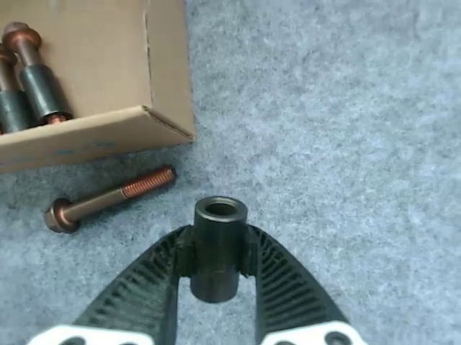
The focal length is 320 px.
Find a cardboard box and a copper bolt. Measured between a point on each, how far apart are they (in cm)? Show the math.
Cardboard box: at (116, 53), depth: about 19.3 cm
Copper bolt: at (63, 215), depth: about 17.7 cm
Difference across the image: about 9.7 cm
Depth difference = 19.3 - 17.7 = 1.6 cm
Total distance = sqrt(difference across the image^2 + depth difference^2) = sqrt(9.7^2 + 1.6^2) = 9.8 cm
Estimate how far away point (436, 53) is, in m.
0.153
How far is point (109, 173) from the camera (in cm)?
18.7
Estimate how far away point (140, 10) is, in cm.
19.3
